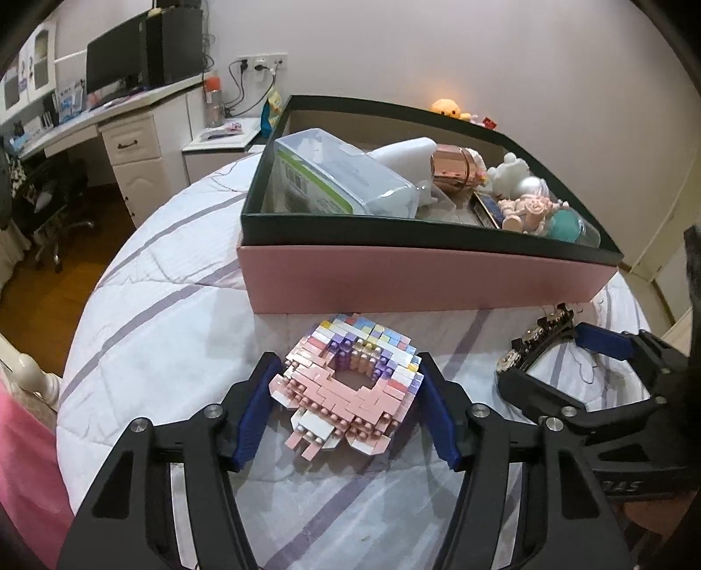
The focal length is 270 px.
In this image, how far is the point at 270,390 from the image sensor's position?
0.097 m

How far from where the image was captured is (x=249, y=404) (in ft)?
0.262

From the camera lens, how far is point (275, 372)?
106mm

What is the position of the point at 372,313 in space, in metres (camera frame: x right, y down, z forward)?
(0.015, 0.013, 0.141)

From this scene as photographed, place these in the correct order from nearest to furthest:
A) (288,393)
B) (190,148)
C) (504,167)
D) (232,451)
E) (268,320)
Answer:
(232,451)
(288,393)
(268,320)
(504,167)
(190,148)

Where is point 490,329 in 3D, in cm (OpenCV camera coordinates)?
(8.7, 2.4, 14.3)

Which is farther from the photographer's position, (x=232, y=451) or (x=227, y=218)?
(x=227, y=218)

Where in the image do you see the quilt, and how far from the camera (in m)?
(167, 307), 0.123 m

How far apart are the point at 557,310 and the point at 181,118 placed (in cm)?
125.9

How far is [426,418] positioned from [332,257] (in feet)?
0.246

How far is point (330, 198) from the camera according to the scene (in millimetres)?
114

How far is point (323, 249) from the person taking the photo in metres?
0.104

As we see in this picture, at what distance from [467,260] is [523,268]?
4.1cm

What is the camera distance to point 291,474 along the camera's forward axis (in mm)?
86

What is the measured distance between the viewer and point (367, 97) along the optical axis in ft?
3.389

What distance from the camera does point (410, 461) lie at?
94 millimetres

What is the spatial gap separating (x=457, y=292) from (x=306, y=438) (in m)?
0.102

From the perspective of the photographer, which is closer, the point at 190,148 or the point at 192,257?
the point at 192,257
